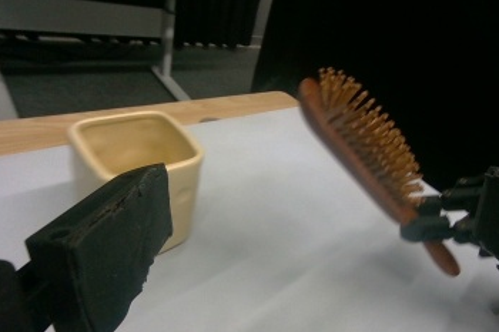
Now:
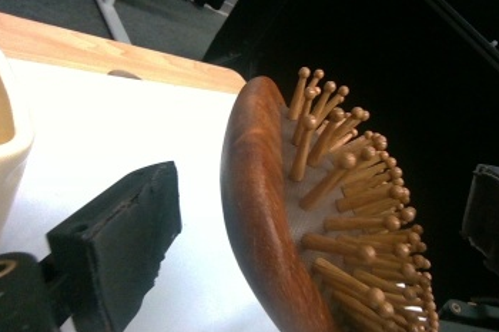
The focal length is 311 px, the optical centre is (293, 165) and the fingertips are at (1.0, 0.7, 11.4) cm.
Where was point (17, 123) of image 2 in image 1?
[194, 147]
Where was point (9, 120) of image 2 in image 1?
[189, 148]
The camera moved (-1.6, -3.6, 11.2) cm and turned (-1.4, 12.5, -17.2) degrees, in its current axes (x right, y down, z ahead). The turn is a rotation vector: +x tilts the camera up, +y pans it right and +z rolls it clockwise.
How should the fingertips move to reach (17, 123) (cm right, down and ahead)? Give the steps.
In image 1: (194, 147)
Lens distortion: small
Corrected for the turn = (194, 147) rotated by (1.4, -12.5, 17.2) degrees = (125, 95)
Parallax in x = 125 - 17 = 108 px
Pixels from centre = 125 - 293 = -168 px
Depth = (focal length * move right - pixels from centre * move ahead) / parallax = (311 * (-1.6) - (-168) * 11.2) / 108 = (-497.6 - (-1881.6)) / 108 = 1384 / 108 = 12.8 cm
Right of the camera: about -11.5 cm
Down from the camera: about -1.8 cm
Offset = (right, down, depth) - fingertips = (-11.5, -1.8, 12.8) - (1.0, 0.7, 11.4) = (-12.5, -2.5, 1.4) cm
Would closing now pinch that exact spot? no
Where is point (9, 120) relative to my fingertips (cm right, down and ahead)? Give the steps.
In image 1: (189, 148)
Lens distortion: small
Corrected for the turn = (189, 148) rotated by (1.4, -12.5, 17.2) degrees = (119, 94)
Parallax in x = 119 - 9 = 110 px
Pixels from centre = 119 - 293 = -174 px
Depth = (focal length * move right - pixels from centre * move ahead) / parallax = (311 * (-1.6) - (-174) * 11.2) / 110 = (-497.6 - (-1948.8)) / 110 = 1451.2 / 110 = 13.2 cm
Right of the camera = (x - centre x) * depth / focal length = (9 - 293) * 13.2 / 311 = -12.1 cm
Down from the camera = (y - centre y) * depth / focal length = (120 - 165) * 13.2 / 311 = -1.9 cm
Offset = (right, down, depth) - fingertips = (-12.1, -1.9, 13.2) - (1.0, 0.7, 11.4) = (-13.1, -2.6, 1.8) cm
Would closing now pinch that exact spot? no
